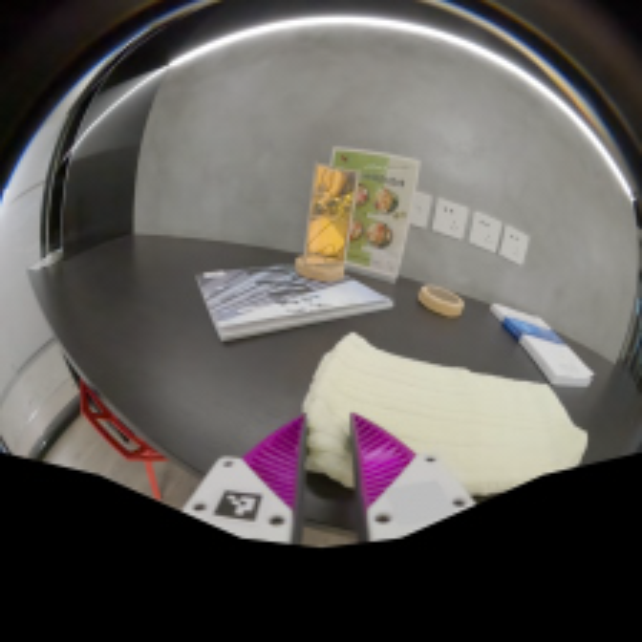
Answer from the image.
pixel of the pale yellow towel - (465, 402)
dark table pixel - (159, 345)
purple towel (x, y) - no purple towel visible
